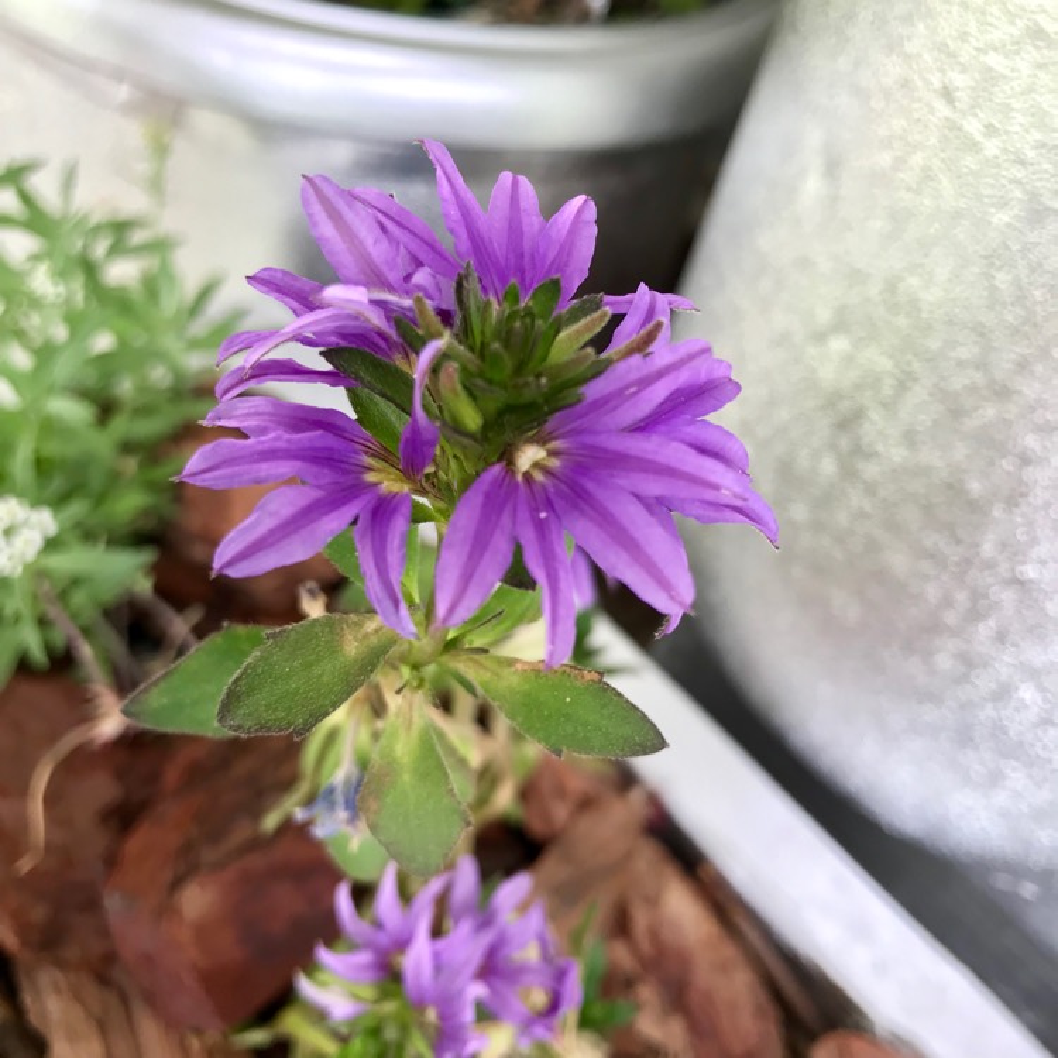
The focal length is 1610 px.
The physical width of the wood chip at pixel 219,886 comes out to 4.2cm.
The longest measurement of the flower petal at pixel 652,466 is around 1.7cm.
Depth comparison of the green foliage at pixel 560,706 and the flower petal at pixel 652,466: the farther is the green foliage.
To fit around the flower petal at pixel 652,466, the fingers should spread 0.5cm.
